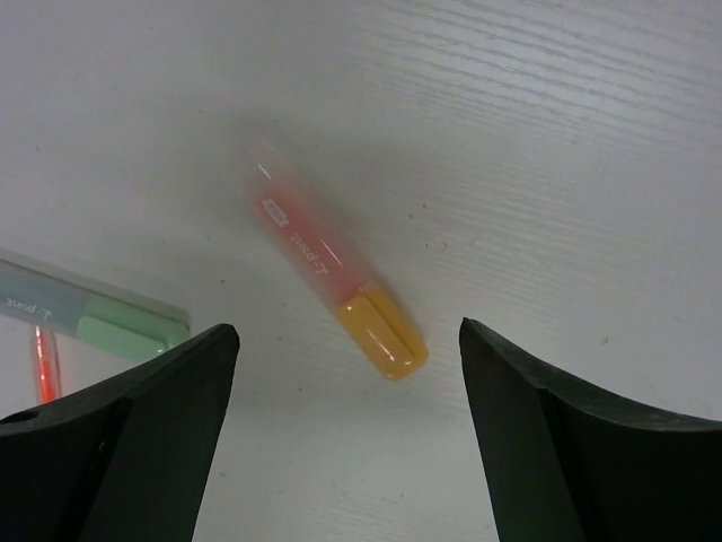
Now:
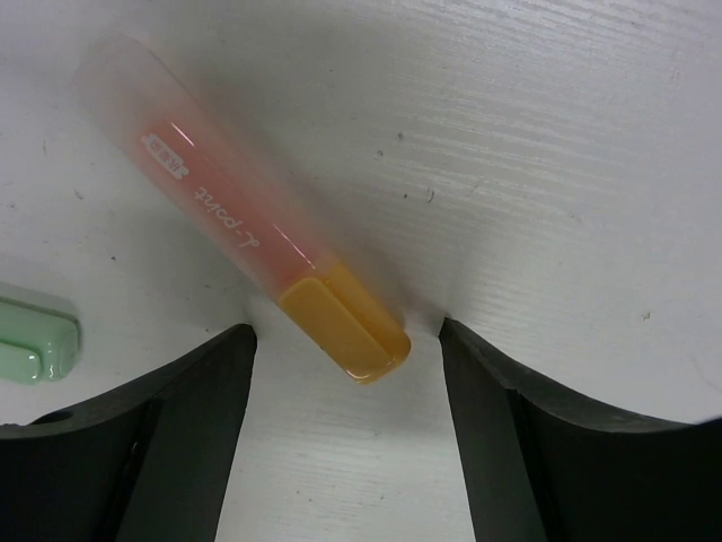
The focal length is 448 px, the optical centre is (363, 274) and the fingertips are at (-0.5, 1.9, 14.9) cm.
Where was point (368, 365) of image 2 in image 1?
[398, 366]
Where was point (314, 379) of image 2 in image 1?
[353, 379]
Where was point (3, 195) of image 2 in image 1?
[159, 235]
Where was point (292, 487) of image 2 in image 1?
[329, 480]
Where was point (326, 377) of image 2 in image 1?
[363, 377]
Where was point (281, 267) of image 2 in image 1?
[341, 288]
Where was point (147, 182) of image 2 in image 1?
[257, 230]
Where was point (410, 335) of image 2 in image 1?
[427, 345]
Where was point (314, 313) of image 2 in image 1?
[361, 322]
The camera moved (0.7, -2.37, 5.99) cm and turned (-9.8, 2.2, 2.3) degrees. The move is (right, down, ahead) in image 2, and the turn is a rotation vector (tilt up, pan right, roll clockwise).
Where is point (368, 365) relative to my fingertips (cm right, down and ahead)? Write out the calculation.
Same point in image 1: (398, 366)
Lens distortion: small
Corrected for the turn = (398, 366) rotated by (9.8, -2.2, -2.3) degrees = (382, 287)
Shift in y = 287 - 365 = -78 px
Pixels from centre = 287 - 274 = 13 px
Depth = (focal length · move down - pixels from centre · move ahead) / shift = (448 · (-2.37) - 13 · 5.99) / (-78) = (-1061.76 - 77.87) / (-78) = -1139.63 / (-78) = 14.6 cm
Right of the camera = (x - centre x) · depth / focal length = (368 - 363) · 14.6 / 448 = 0.2 cm
Down from the camera = (y - centre y) · depth / focal length = (365 - 274) · 14.6 / 448 = 3.0 cm
From the fingertips = (right, down, depth) - fingertips = (0.2, 3.0, 14.6) - (-0.5, 1.9, 14.9) = (0.7, 1.1, -0.3) cm
Is that point where the fingertips would close? yes
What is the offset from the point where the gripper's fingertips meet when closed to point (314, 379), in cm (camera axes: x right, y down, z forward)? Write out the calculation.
Same point in image 1: (353, 379)
Lens distortion: small
Corrected for the turn = (353, 379) rotated by (9.8, -2.2, -2.3) degrees = (339, 301)
Shift in y = 301 - 379 = -78 px
Pixels from centre = 301 - 274 = 27 px
Depth = (focal length · move down - pixels from centre · move ahead) / shift = (448 · (-2.37) - 27 · 5.99) / (-78) = (-1061.76 - 161.73) / (-78) = -1223.49 / (-78) = 15.7 cm
Right of the camera = (x - centre x) · depth / focal length = (314 - 363) · 15.7 / 448 = -1.7 cm
Down from the camera = (y - centre y) · depth / focal length = (379 - 274) · 15.7 / 448 = 3.7 cm
From the fingertips = (right, down, depth) - fingertips = (-1.7, 3.7, 15.7) - (-0.5, 1.9, 14.9) = (-1.2, 1.8, 0.8) cm
Is that point where the fingertips would close? maybe
